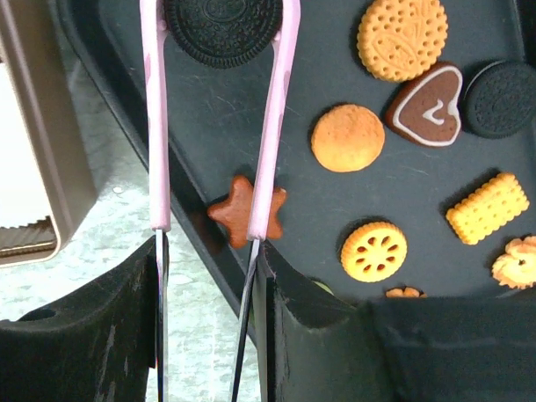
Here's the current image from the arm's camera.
Q1. Would shifting the gripper to the right, as the camera sees it, shrink its sideways misalignment with the rectangular biscuit?
[a] no
[b] yes
A1. [b] yes

Q2. Would the black sandwich cookie near (503, 98) have to move leftward in the picture to reach its centre?
[a] yes
[b] no
A2. [a] yes

Q3. Relative to the gripper in the camera image, which side does the orange swirl cookie near (402, 36) leave unoccupied, left or right?
[a] left
[b] right
A3. [a] left

Q4. To widen the gap between the orange swirl cookie near (402, 36) and the rectangular biscuit, which way in the picture should the orange swirl cookie near (402, 36) be slid, right or left?
[a] right
[b] left
A4. [b] left

